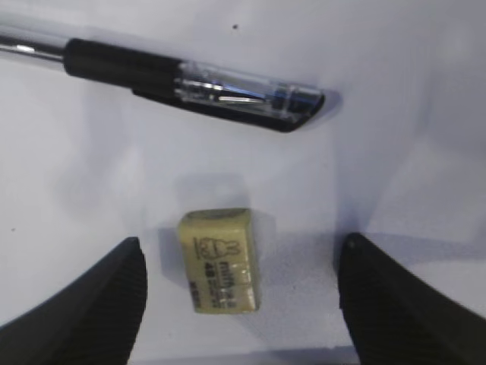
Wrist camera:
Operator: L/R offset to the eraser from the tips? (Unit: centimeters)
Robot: 0.6 left
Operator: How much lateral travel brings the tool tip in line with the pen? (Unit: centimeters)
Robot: 1.3 left
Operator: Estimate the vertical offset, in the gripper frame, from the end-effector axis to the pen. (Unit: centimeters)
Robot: 5.3 up
